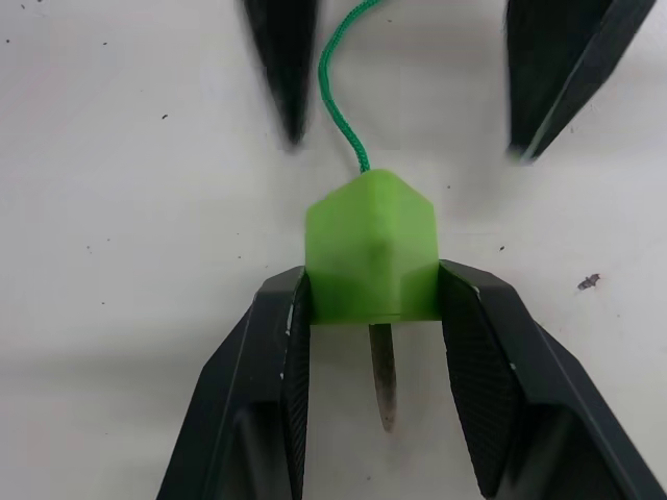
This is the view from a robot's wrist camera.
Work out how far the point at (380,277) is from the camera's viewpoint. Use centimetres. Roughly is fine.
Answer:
8 centimetres.
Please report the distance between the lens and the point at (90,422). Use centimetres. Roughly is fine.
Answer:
9 centimetres.
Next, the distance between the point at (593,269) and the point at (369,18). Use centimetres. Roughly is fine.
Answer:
10 centimetres.
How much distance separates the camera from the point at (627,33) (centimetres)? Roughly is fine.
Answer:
7 centimetres.
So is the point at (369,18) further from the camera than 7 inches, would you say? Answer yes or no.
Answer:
No.
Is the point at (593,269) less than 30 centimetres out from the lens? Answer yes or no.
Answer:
Yes.
